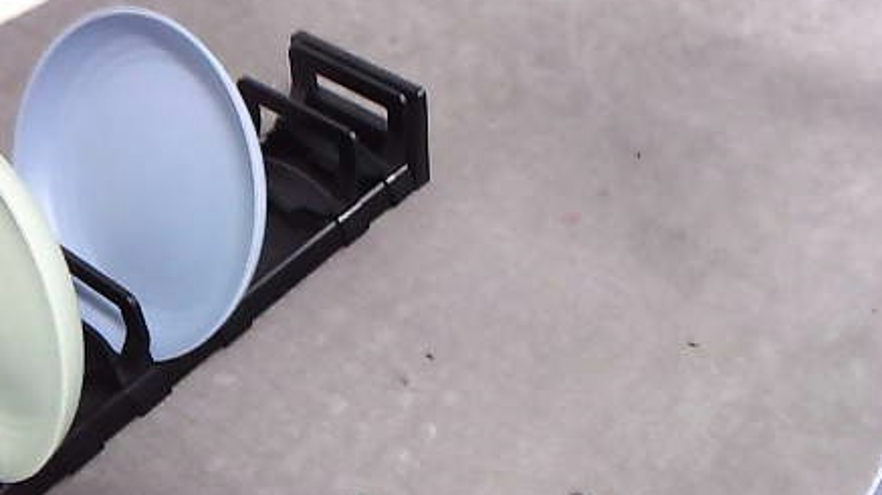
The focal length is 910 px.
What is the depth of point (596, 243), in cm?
63.3
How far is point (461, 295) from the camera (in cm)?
60.1
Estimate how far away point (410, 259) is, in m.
0.622
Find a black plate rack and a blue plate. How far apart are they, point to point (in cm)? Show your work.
Black plate rack: pixel (346, 140), depth ≈ 59.3 cm
Blue plate: pixel (136, 144), depth ≈ 54.6 cm
Difference in the image plane ≈ 11.9 cm
Depth difference = 59.3 - 54.6 = 4.7 cm
Distance = sqrt(difference in the image plane^2 + depth difference^2) = sqrt(11.9^2 + 4.7^2) = 12.8 cm
